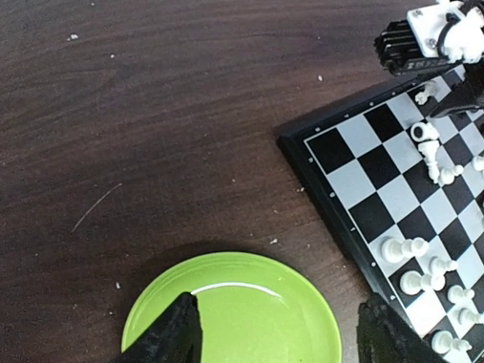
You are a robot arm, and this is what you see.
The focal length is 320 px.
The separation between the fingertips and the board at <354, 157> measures 18.3 cm.
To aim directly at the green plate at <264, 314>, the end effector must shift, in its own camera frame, down.
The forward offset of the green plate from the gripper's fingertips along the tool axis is 7.5 cm.
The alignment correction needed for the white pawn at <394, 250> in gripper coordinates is 8.8 cm right and 8.2 cm down.
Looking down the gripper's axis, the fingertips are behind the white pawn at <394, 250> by 11.0 cm.
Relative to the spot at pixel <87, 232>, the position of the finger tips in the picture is lower.
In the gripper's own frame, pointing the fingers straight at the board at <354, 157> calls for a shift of 6.1 cm right and 3.1 cm down.
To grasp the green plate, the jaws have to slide left.
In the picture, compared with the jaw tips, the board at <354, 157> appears higher.
